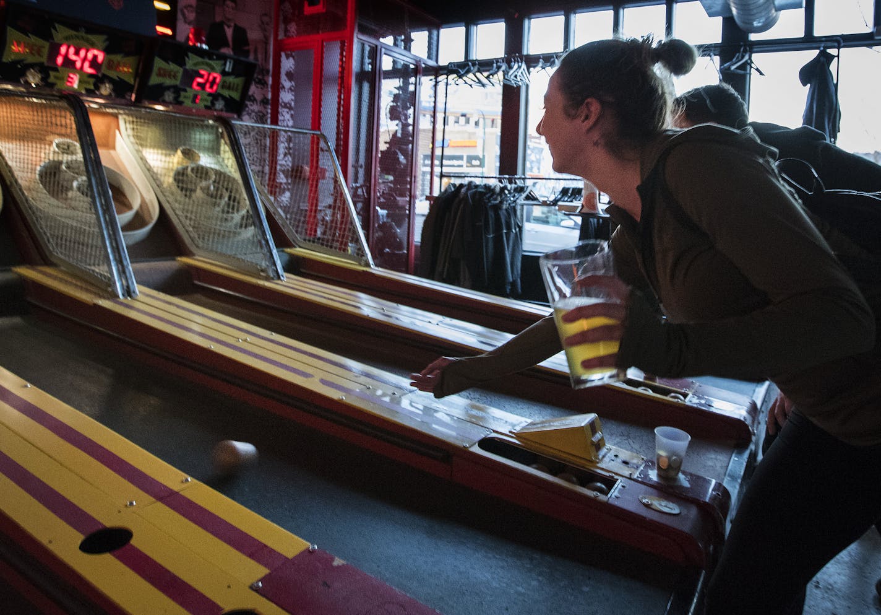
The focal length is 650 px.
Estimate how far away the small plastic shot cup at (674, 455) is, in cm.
193.5
